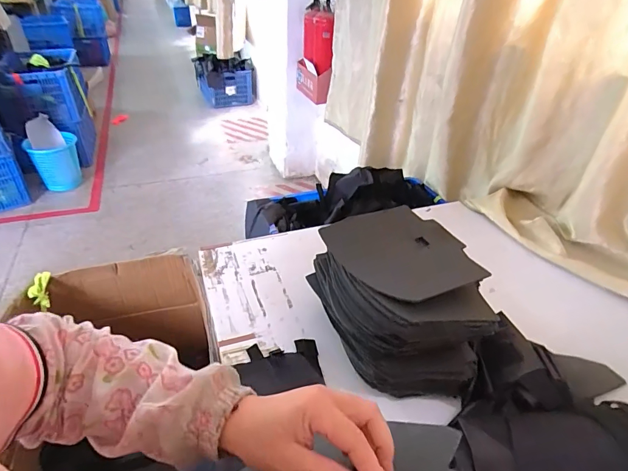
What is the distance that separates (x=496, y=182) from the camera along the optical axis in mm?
1065

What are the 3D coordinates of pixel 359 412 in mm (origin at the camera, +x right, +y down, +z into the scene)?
(35, 138, 308)

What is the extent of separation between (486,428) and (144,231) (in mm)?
1967

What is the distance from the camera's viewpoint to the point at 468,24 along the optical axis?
1.04 metres

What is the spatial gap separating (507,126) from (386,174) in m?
0.40

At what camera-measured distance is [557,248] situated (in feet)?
2.82

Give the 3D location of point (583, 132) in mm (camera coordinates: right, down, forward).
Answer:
(604, -231, 890)

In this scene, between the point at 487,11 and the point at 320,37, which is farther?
the point at 320,37

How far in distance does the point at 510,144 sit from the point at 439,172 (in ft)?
1.01

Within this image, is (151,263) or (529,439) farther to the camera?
(151,263)

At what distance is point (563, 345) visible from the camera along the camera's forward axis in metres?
0.73

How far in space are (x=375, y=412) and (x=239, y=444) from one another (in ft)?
0.36

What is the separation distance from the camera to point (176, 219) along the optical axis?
7.054 feet

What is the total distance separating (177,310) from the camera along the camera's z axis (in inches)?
44.62

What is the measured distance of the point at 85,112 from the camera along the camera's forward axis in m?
2.26

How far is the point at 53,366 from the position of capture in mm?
329

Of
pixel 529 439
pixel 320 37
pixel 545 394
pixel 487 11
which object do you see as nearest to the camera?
pixel 529 439

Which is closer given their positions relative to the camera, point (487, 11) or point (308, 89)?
point (487, 11)

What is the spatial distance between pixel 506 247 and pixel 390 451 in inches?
28.56

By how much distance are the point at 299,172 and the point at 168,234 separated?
2.872ft

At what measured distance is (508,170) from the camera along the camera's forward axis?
103.7 cm

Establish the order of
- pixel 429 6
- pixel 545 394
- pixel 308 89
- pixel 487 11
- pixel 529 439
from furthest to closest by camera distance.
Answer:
pixel 308 89 → pixel 429 6 → pixel 487 11 → pixel 545 394 → pixel 529 439

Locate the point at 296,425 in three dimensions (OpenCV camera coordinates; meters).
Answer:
(-0.013, 0.141, 0.291)
